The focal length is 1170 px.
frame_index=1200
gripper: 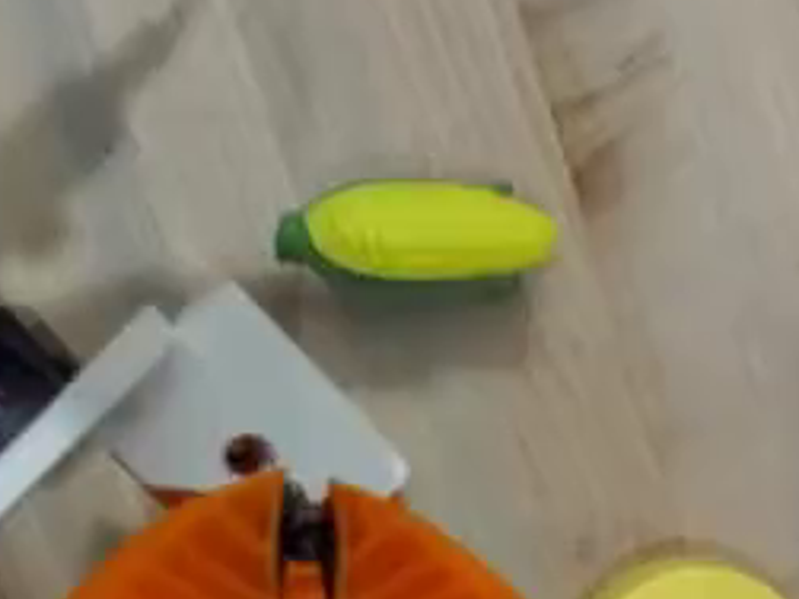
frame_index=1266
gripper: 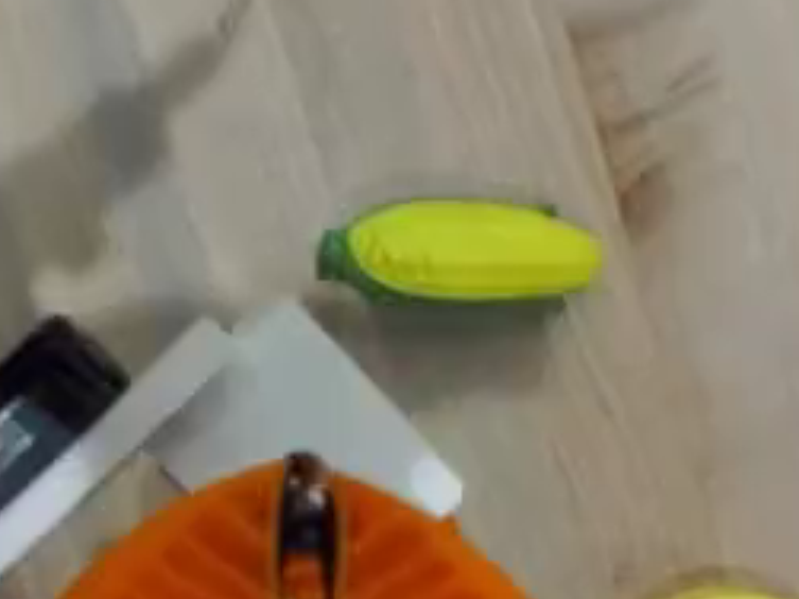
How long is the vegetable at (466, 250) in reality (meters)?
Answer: About 0.091 m.
